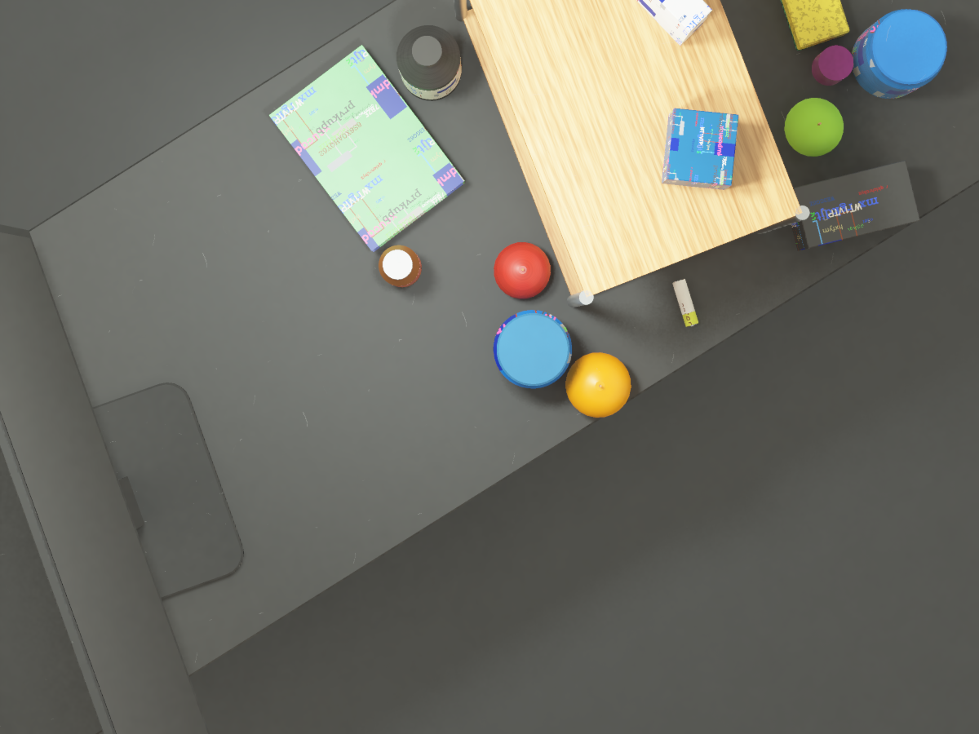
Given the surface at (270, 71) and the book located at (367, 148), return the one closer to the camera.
the book located at (367, 148)
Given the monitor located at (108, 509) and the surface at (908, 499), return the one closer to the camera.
the monitor located at (108, 509)
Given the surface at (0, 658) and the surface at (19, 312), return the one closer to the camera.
the surface at (19, 312)
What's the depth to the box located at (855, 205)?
approximately 2.03 m
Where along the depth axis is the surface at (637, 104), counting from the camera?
approximately 1.81 m
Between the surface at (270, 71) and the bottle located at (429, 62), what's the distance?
approximately 0.87 m
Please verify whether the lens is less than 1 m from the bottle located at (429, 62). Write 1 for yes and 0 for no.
0
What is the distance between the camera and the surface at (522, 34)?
approximately 1.81 m
